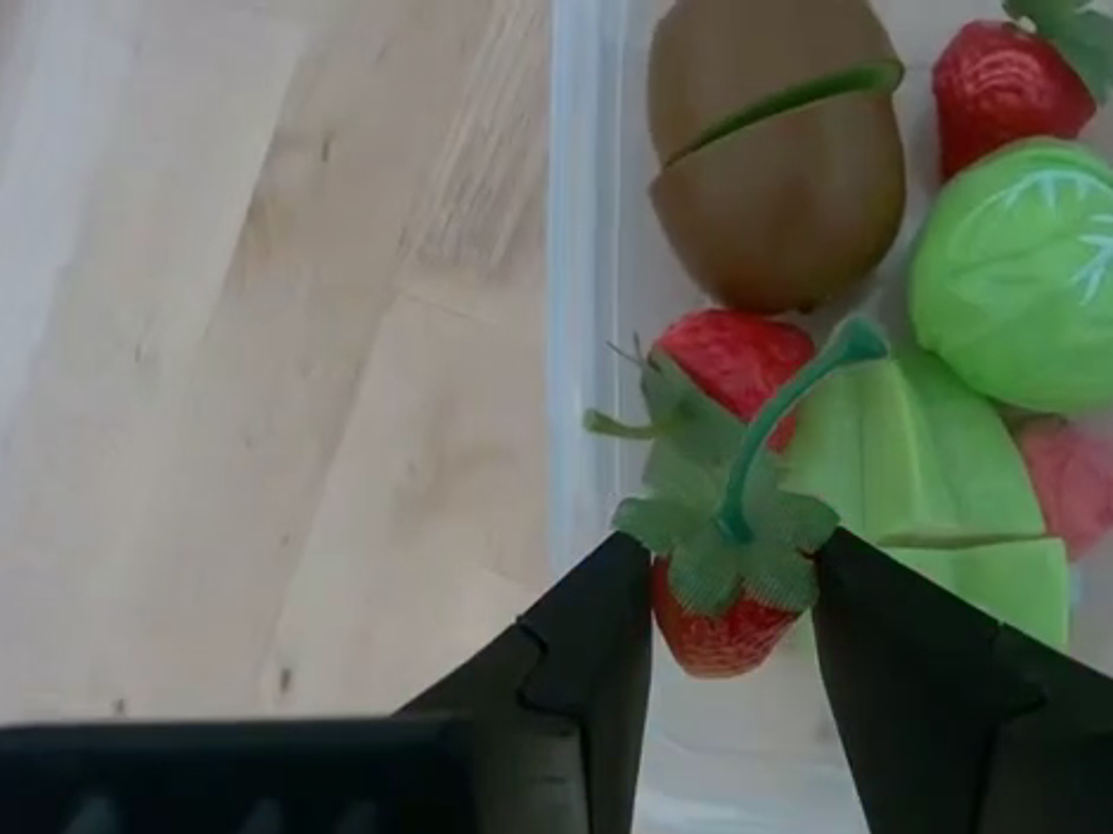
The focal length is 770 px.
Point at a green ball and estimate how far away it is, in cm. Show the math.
Position in the image: (1045, 292)
Opposite edges: (979, 164), (1100, 406)
Apparent size = sqrt((1100 - 979)^2 + (406 - 164)^2) = 271 px
Physical size ≈ 4.7 cm
Depth = focal length * physical size / apparent size = 770 * 4.7 / 271 = 13.4 cm
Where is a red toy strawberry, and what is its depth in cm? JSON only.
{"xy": [1028, 69], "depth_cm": 14.1}
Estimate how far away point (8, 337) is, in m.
0.21
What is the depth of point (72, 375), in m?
0.21
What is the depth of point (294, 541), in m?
0.20
